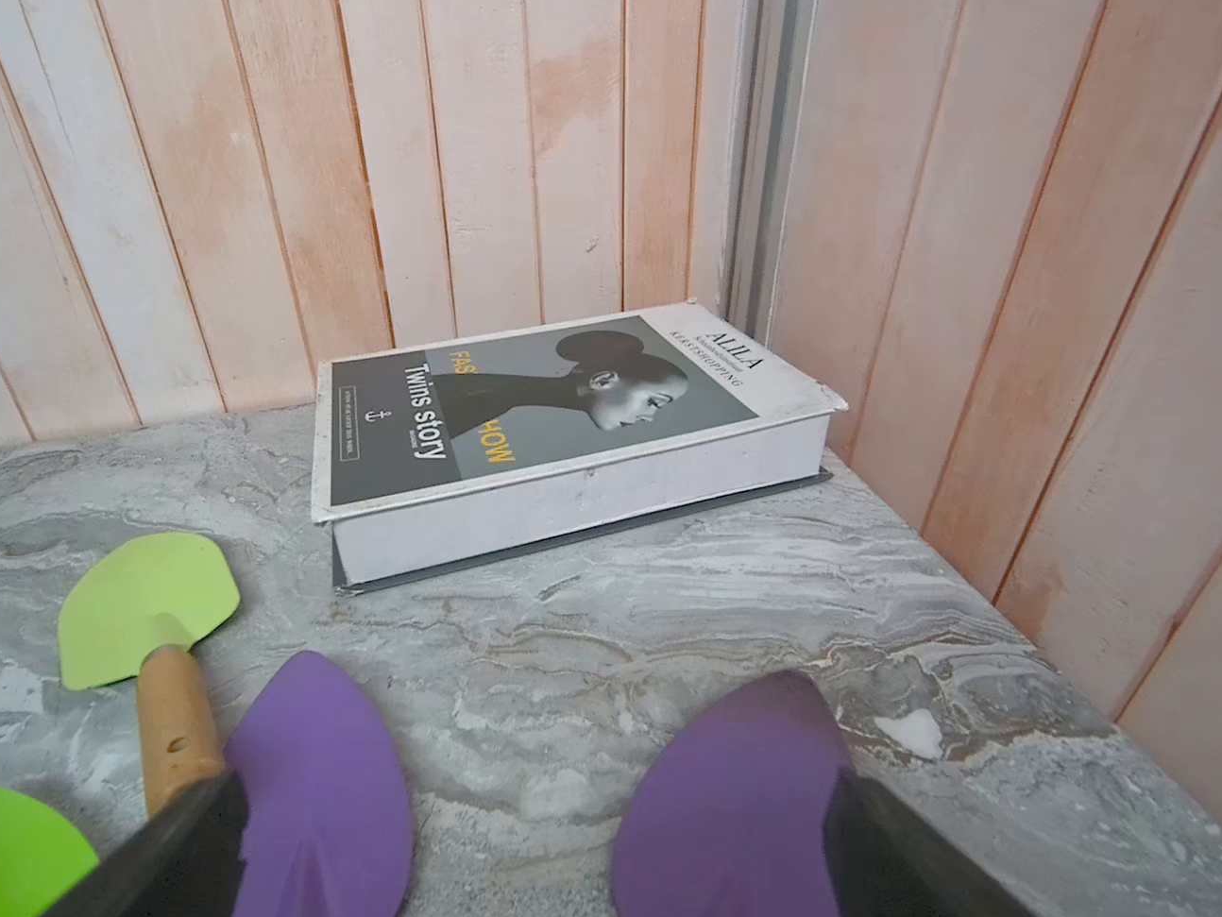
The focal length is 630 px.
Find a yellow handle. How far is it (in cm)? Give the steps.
Pixel: (182, 755)
Edges: (140, 734), (214, 722)
Apparent size = sqrt((214 - 140)**2 + (734 - 722)**2) = 75 px
Actual size ~ 2.6 cm
Distance = focal length * actual size / apparent size = 630 * 2.6 / 75 = 21.8 cm
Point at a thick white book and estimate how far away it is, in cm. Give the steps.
Pixel: (484, 444)
Edges: (313, 481), (789, 366)
Apparent size = sqrt((789 - 313)**2 + (481 - 366)**2) = 490 px
Actual size ~ 27.3 cm
Distance = focal length * actual size / apparent size = 630 * 27.3 / 490 = 35.1 cm
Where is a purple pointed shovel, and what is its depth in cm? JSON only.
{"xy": [327, 838], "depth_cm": 20.8}
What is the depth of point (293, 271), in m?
0.468
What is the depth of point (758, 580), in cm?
29.7
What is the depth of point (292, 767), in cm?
22.5
